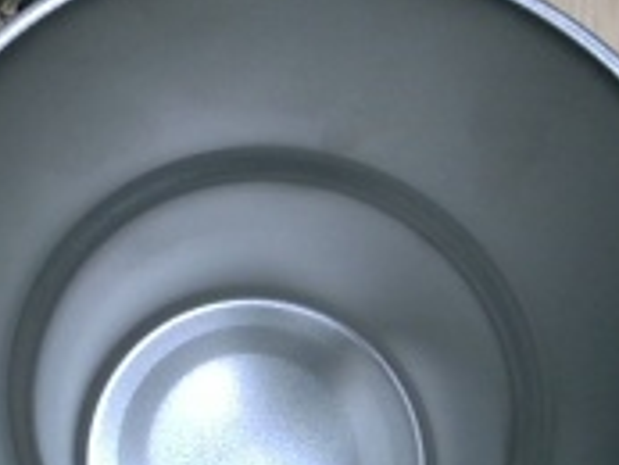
Query: In this picture, how far from the camera is pixel (80,80) (cm)? Tell me briefly.
Result: Roughly 8 cm from the viewpoint.
Query: Give the 3D distance separating pixel (227,116) and pixel (599,405). Measure in cm. Tell me briefly.
Result: Straight line: 5 cm.
Query: What's the z-distance of pixel (94,48) from the camera (cm)? Answer in a sentence.
Result: It's roughly 8 cm from the lens.
Query: What distance separates pixel (445,73) from the camera (cm)? Answer in a sentence.
Result: I'd say 9 cm.
Query: What's the camera's distance to pixel (552,184) (cm)? Answer in a sentence.
Result: It's 9 cm away.
Query: the depth at pixel (599,405) (cm)? Answer in a sentence.
Result: The depth is 8 cm.
Query: Judging from the image, how far is pixel (80,80) from pixel (445,73) (cm)? Answer in a sentence.
Result: They're about 4 cm apart.
